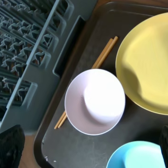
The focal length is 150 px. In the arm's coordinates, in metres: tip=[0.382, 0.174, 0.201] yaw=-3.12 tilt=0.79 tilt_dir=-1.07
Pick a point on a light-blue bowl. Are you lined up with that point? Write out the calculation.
Light-blue bowl: at (138, 156)
Going straight down, the gripper lands at: (138, 128)
Offset right in the picture ~ -0.004 m
Offset up in the picture ~ -0.048 m
Picture right, in the arm's axes = (cos(yaw), sin(yaw)) = (cos(-3.12), sin(-3.12)) = (-1.000, -0.022)
Picture up, in the arm's axes = (-sin(yaw), cos(yaw)) = (0.022, -1.000)
Move = offset right * picture right + offset up * picture up = -0.004 * (-1.000, -0.022) + (-0.048) * (0.022, -1.000) = (0.003, 0.048) m
New position = tip + move = (0.382, 0.174) + (0.003, 0.048) = (0.385, 0.222) m
Distance to move = sqrt(0.003**2 + 0.048**2) = 0.048 m
Lined up (within 0.02 m)? 0.048 >= 0.02, so no
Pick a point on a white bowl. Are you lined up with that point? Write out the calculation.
White bowl: at (95, 101)
Going straight down, the gripper lands at: (138, 128)
Offset right in the picture ~ -0.085 m
Offset up in the picture ~ 0.055 m
Picture right, in the arm's axes = (cos(yaw), sin(yaw)) = (cos(-3.12), sin(-3.12)) = (-1.000, -0.022)
Picture up, in the arm's axes = (-sin(yaw), cos(yaw)) = (0.022, -1.000)
Move = offset right * picture right + offset up * picture up = -0.085 * (-1.000, -0.022) + 0.055 * (0.022, -1.000) = (0.086, -0.053) m
New position = tip + move = (0.382, 0.174) + (0.086, -0.053) = (0.468, 0.121) m
Distance to move = sqrt(0.086**2 + (-0.053)**2) = 0.101 m
Lined up (within 0.02 m)? 0.101 >= 0.02, so no
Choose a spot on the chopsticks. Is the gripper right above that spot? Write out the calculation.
Chopsticks: at (102, 53)
Going straight down, the gripper lands at: (138, 128)
Offset right in the picture ~ -0.064 m
Offset up in the picture ~ 0.157 m
Picture right, in the arm's axes = (cos(yaw), sin(yaw)) = (cos(-3.12), sin(-3.12)) = (-1.000, -0.022)
Picture up, in the arm's axes = (-sin(yaw), cos(yaw)) = (0.022, -1.000)
Move = offset right * picture right + offset up * picture up = -0.064 * (-1.000, -0.022) + 0.157 * (0.022, -1.000) = (0.067, -0.156) m
New position = tip + move = (0.382, 0.174) + (0.067, -0.156) = (0.449, 0.018) m
Distance to move = sqrt(0.067**2 + (-0.156)**2) = 0.170 m
Lined up (within 0.02 m)? 0.170 >= 0.02, so no
